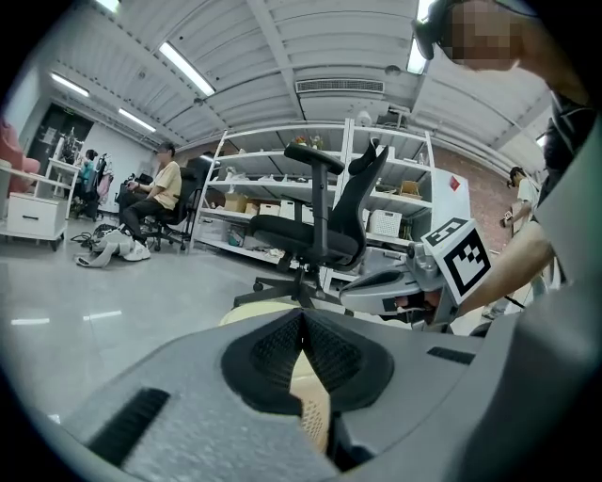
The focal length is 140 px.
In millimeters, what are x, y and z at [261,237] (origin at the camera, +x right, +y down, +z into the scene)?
(-161, -5, 579)

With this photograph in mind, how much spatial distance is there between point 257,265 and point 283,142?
72.83 inches

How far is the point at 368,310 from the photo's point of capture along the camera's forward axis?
15.0cm

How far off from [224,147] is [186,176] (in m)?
1.642

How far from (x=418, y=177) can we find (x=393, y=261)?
111.9 centimetres

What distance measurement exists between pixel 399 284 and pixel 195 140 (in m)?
5.514

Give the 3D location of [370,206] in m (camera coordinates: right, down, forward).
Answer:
(0.822, -0.381, 1.554)

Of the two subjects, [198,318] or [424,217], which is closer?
[198,318]

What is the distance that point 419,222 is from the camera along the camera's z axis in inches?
58.21

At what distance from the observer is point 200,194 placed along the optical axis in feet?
7.594

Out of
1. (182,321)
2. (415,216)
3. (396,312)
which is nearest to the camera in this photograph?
(396,312)

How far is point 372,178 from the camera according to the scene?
632 millimetres

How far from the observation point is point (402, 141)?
51.58 inches

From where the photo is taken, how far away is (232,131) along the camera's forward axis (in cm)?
258.6

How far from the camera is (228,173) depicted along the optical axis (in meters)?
1.978

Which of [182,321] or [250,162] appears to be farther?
[250,162]

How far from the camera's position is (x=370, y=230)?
1.300m

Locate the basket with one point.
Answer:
(252, 313)
